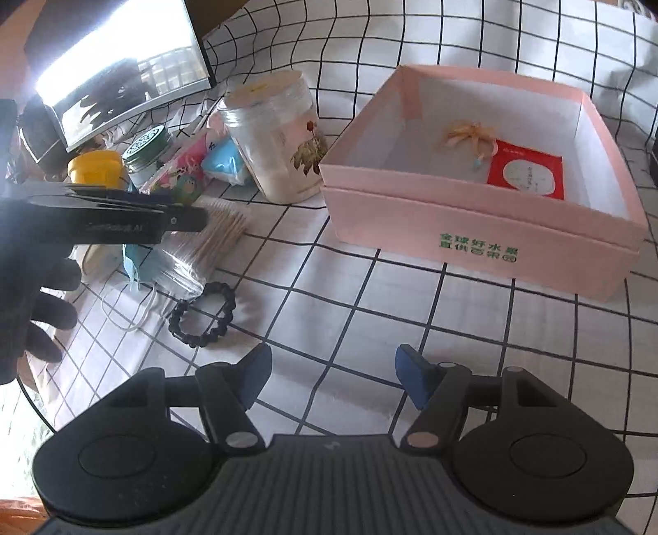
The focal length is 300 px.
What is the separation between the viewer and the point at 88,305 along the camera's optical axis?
269 millimetres

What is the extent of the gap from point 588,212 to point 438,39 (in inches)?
10.75

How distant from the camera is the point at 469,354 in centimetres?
15.5

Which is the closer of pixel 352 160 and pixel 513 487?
pixel 513 487

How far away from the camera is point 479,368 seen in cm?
14.9

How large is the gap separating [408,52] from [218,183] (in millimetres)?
265

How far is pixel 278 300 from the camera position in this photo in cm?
20.6

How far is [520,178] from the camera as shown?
0.217 meters

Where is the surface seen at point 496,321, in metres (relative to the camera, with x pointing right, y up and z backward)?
(0.094, -0.025, -0.161)

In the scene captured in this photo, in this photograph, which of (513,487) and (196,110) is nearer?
(513,487)

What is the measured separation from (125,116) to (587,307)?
694mm

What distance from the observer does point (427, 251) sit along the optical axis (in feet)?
0.616

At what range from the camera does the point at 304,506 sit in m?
0.040

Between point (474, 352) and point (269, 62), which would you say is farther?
point (269, 62)

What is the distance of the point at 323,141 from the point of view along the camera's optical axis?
0.240 meters

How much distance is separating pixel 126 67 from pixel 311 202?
0.418 m

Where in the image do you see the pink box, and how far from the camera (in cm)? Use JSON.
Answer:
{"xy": [485, 243], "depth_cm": 15.8}

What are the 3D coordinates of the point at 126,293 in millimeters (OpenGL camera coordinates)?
(-208, -14, -257)

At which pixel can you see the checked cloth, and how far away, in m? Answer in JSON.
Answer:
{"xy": [370, 313], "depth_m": 0.185}
